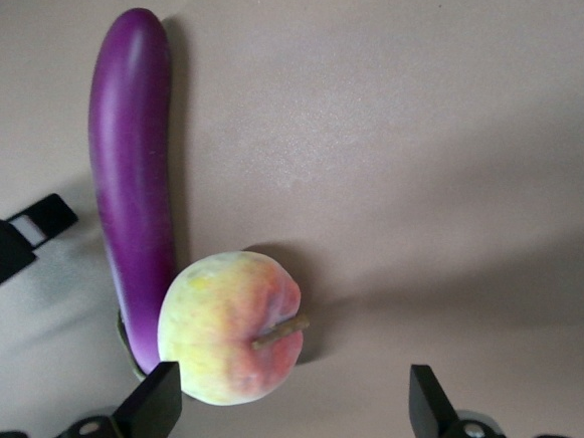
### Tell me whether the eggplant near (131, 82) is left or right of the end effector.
left

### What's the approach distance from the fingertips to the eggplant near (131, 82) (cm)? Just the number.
5.6

